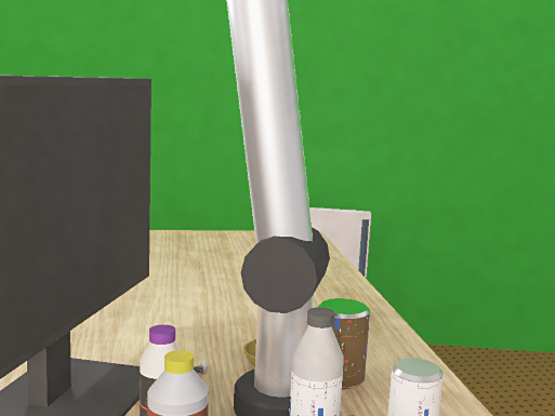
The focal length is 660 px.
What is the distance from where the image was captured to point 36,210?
74.3cm

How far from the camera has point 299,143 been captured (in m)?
0.772

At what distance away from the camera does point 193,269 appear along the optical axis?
1.437m

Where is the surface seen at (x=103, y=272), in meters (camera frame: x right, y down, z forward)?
(-0.234, 0.088, 0.912)

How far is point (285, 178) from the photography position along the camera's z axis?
0.763m

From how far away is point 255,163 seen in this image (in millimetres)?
768

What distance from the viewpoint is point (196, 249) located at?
160.3 cm

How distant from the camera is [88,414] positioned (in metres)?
0.808

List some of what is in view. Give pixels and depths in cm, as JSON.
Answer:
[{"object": "monitor", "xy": [17, 252], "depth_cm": 71.7}, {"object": "bottle", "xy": [316, 370], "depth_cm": 70.4}]

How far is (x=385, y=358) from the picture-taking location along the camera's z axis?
3.338 feet

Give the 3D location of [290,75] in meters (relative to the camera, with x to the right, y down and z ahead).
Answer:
(0.015, -0.153, 0.757)
